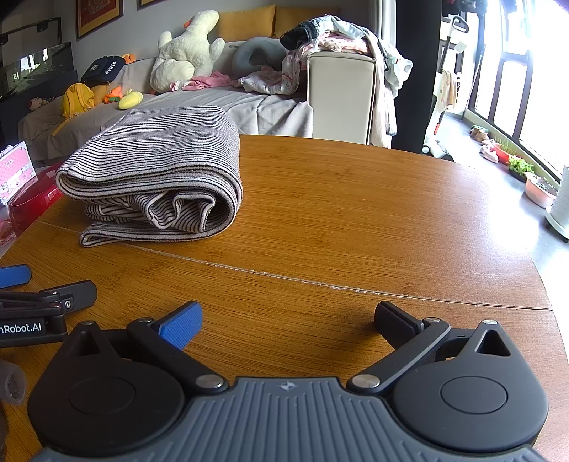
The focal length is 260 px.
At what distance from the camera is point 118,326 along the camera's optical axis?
0.458 ft

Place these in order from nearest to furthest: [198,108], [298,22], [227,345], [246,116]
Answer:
[227,345]
[198,108]
[246,116]
[298,22]

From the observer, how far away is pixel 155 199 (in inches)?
6.71

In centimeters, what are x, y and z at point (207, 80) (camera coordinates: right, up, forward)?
(-44.2, 87.9, 120.1)

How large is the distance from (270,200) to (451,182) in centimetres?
23.1

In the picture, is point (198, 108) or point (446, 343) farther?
point (198, 108)

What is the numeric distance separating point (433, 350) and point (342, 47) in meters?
1.001

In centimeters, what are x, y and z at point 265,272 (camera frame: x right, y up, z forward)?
(-1.6, -2.1, 17.7)

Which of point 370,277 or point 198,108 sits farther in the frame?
point 198,108

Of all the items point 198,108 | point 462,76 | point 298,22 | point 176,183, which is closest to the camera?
point 176,183

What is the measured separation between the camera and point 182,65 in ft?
3.985

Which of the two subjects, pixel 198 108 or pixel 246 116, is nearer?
pixel 198 108

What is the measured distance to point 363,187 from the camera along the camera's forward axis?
0.264 m

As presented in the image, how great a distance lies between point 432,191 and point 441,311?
0.164 meters

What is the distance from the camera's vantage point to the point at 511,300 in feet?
0.495

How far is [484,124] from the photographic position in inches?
94.72

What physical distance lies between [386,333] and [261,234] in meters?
0.125

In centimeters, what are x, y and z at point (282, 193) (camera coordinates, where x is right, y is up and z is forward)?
(-0.5, 4.7, 25.2)

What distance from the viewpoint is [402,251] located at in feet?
0.634

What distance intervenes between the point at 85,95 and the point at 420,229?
215.5 centimetres

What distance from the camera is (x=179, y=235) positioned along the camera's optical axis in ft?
0.644

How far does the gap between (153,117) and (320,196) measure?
0.692 ft

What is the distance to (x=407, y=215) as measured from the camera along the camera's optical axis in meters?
0.228
